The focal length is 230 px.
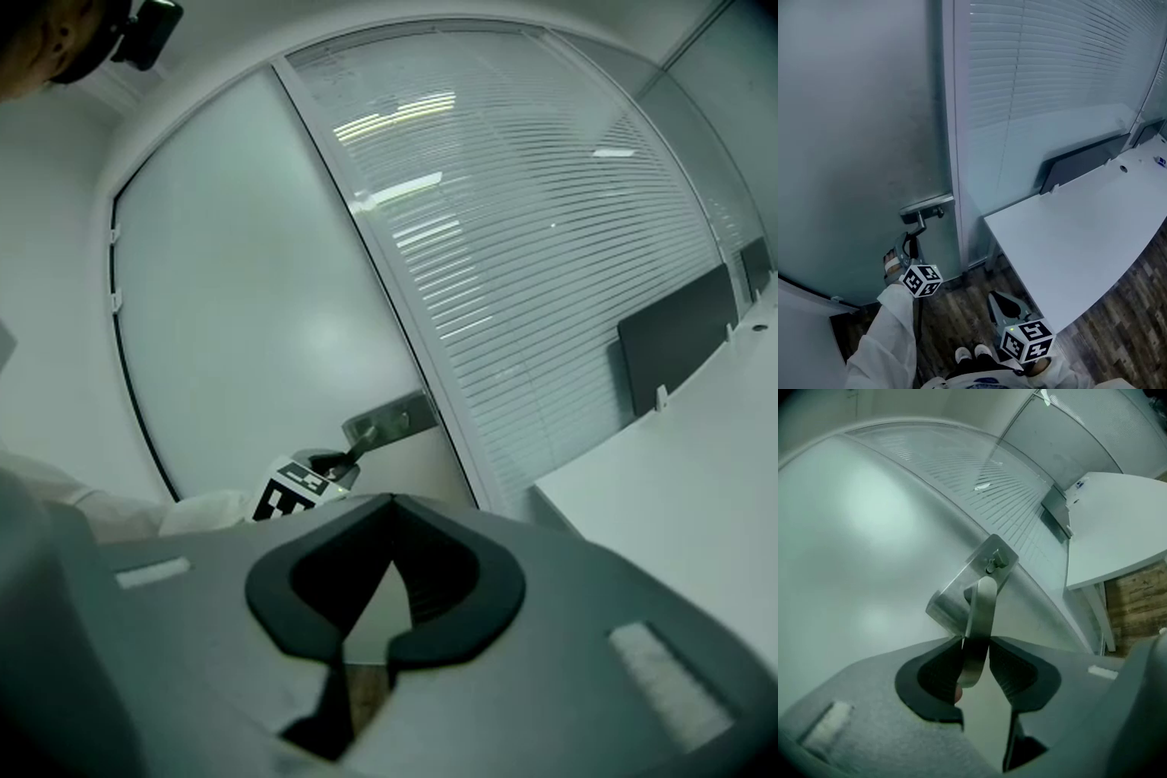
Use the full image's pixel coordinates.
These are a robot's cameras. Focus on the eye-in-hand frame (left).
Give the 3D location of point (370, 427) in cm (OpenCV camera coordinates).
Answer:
(-3.8, 7.7, 45.3)

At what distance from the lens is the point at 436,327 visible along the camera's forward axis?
432 millimetres

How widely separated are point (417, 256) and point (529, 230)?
0.259 metres

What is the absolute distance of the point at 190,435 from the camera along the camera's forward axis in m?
0.522

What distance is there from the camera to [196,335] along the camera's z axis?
47.7 cm

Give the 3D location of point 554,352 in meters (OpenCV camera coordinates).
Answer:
(0.350, -0.075, 0.423)

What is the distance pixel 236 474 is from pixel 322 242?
0.605 metres

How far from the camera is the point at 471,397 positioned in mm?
448

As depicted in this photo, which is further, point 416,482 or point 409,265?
point 416,482

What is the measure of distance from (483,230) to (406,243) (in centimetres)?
16.7

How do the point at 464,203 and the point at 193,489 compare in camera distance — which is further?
the point at 193,489

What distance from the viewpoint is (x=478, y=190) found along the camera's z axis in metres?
0.380

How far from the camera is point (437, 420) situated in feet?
1.513

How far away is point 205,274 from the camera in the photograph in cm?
45.2

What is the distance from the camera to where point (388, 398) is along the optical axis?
1.533 ft

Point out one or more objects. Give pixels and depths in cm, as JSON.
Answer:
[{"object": "door", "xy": [256, 304], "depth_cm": 45.5}]

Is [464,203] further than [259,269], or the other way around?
[259,269]

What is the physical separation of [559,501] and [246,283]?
788mm
